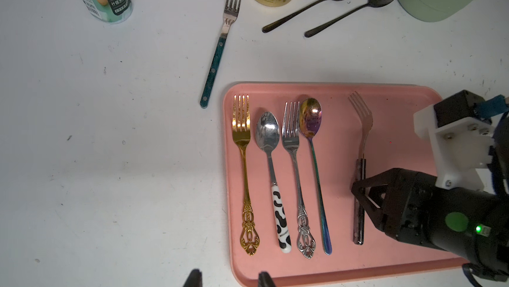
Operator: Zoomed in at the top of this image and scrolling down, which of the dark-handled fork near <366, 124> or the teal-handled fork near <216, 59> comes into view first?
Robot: The teal-handled fork
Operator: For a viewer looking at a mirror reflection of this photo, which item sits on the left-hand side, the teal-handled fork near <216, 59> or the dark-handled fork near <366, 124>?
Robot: The dark-handled fork
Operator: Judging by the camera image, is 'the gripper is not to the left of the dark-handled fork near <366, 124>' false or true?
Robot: False
